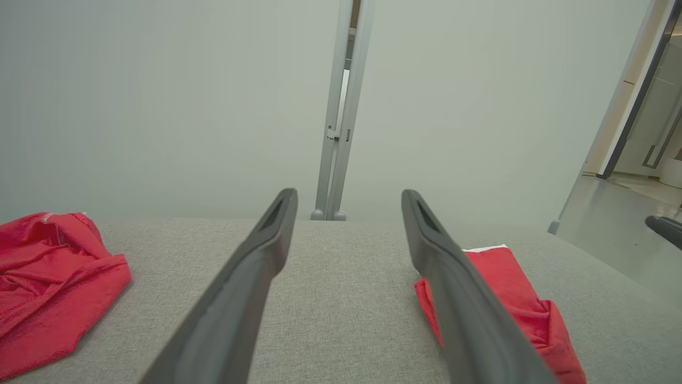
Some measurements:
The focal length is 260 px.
### camera to the spot at (155, 170) distance pls
A. 134.3 cm
B. 34.3 cm
C. 17.3 cm
D. 67.9 cm
D. 67.9 cm

### camera to the spot at (486, 60) distance pls
A. 19.5 cm
B. 144.7 cm
C. 74.2 cm
D. 38.1 cm
C. 74.2 cm

### camera to the spot at (88, 185) distance pls
A. 40.1 cm
B. 65.6 cm
B. 65.6 cm

### camera to the spot at (431, 42) distance pls
A. 69.5 cm
B. 213.1 cm
C. 121.7 cm
D. 39.7 cm
A. 69.5 cm

